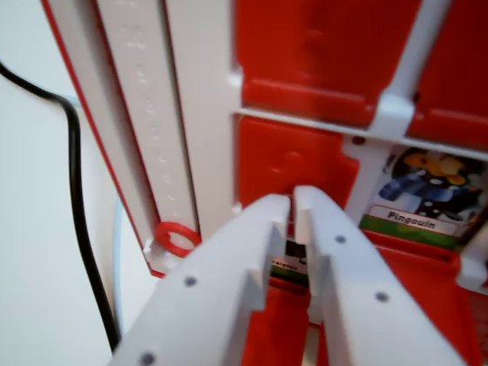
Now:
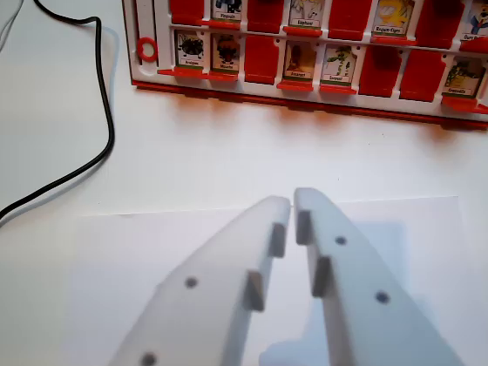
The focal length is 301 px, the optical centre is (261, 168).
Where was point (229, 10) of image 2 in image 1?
[423, 212]
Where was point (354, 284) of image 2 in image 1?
on the gripper
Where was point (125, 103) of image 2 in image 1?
[141, 301]
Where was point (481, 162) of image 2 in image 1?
out of view
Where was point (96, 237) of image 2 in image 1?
out of view
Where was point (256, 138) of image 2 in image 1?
out of view
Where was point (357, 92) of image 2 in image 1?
out of view
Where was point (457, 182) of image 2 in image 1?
out of view
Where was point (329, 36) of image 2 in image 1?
out of view
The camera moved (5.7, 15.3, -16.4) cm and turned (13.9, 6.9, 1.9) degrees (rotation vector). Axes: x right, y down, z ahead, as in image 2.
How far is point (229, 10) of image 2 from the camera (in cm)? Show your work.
In image 1: (423, 212)
Lens distortion: small
Corrected for the turn = (423, 212) rotated by (-13.9, -6.9, -1.9) degrees = (390, 281)
Disparity in y = 281 - 10 = 271 px
Pixels from centre = 281 - 168 = 113 px
Depth = (focal length × move down - pixels from centre × move ahead) / disparity = (301 × 15.3 - 113 × (-16.4)) / 271 = (4605.3 - (-1853.2)) / 271 = 6458.5 / 271 = 23.8 cm
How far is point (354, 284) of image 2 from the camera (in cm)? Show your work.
In image 1: it moves with the camera, so can't triangulate
Depth ≈ 6.4 cm
